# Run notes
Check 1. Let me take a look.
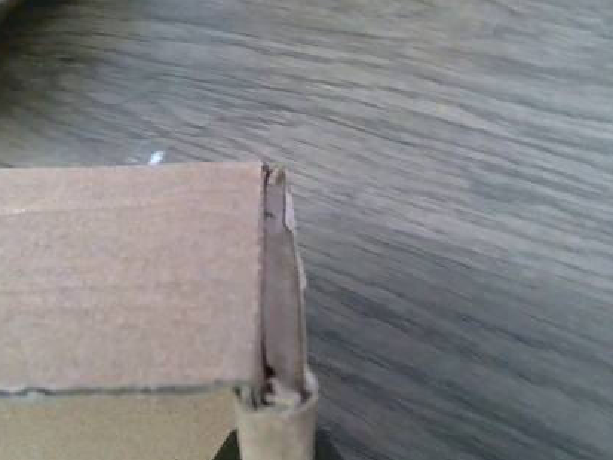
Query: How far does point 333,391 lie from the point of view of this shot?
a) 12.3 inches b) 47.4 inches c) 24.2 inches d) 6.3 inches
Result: d
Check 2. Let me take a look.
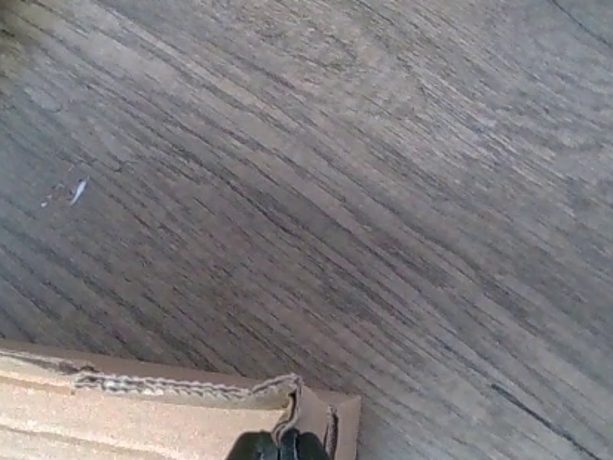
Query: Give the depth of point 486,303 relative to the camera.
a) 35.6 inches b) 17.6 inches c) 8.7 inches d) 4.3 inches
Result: c
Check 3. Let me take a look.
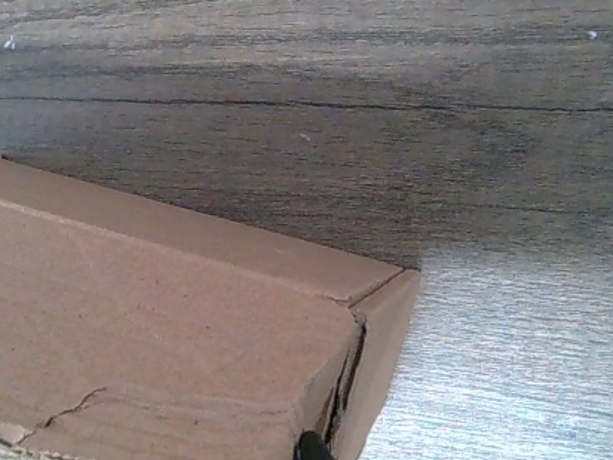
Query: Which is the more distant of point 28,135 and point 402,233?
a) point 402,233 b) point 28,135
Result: b
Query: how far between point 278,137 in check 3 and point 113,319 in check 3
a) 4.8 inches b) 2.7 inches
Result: a
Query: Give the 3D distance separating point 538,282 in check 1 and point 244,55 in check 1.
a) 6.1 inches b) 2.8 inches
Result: a
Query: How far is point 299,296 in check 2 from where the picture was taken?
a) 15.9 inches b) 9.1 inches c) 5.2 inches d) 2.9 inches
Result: b
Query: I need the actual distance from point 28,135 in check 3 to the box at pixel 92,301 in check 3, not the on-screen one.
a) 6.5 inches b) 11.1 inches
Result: a
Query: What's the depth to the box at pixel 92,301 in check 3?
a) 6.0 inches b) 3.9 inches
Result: b
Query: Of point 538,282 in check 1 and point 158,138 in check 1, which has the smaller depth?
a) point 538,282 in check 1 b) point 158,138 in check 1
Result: a
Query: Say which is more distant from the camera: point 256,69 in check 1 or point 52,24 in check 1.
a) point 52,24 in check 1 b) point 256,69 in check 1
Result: a
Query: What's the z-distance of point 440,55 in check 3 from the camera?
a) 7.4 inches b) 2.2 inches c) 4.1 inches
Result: a
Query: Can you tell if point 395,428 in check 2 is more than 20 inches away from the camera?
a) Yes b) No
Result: b
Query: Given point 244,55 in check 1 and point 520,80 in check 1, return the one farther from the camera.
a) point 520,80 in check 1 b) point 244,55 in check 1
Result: b
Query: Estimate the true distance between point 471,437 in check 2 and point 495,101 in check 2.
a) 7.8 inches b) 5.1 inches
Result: b
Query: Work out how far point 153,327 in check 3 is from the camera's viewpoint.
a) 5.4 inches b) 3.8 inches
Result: b
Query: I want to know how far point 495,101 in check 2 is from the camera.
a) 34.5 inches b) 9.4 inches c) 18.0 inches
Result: b
